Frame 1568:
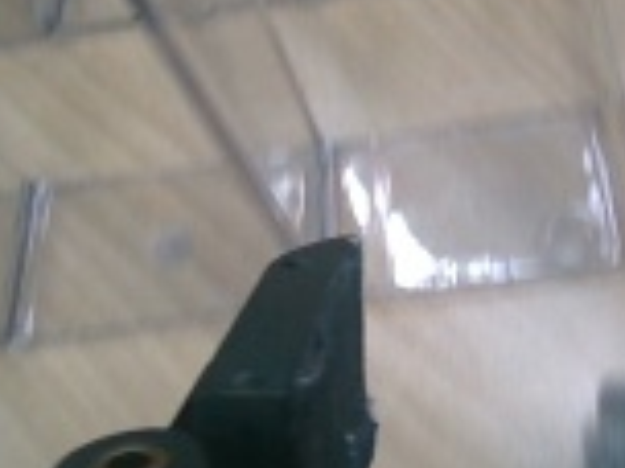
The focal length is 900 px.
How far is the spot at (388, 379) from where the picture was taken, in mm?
209 millimetres.

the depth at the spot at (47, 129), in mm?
272 millimetres.

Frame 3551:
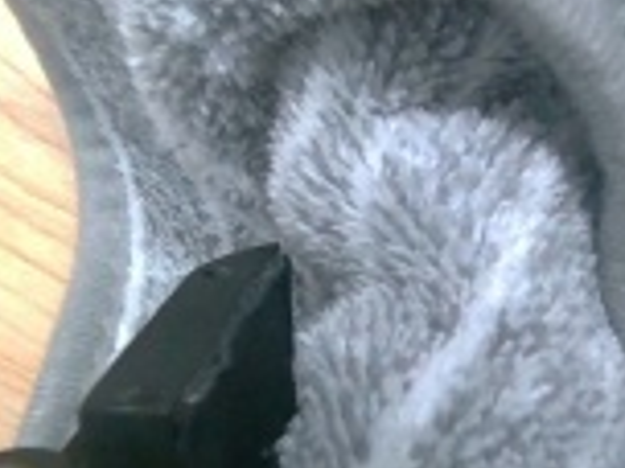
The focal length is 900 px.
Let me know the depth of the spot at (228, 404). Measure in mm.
76 millimetres.

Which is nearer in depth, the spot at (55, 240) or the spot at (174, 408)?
The spot at (174, 408).

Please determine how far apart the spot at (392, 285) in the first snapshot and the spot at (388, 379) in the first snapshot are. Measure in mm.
24 millimetres.

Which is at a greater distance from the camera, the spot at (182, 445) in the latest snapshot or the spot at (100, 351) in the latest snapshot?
The spot at (100, 351) in the latest snapshot.

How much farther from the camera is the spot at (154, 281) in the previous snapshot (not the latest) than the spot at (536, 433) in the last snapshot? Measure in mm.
167 millimetres.

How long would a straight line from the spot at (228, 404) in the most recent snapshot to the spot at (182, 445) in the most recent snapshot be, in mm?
8 millimetres.

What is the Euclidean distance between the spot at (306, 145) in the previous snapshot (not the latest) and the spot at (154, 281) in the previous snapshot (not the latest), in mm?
53 millimetres.

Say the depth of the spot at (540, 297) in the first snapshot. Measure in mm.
208 millimetres.

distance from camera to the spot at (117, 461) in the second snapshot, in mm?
70 millimetres.

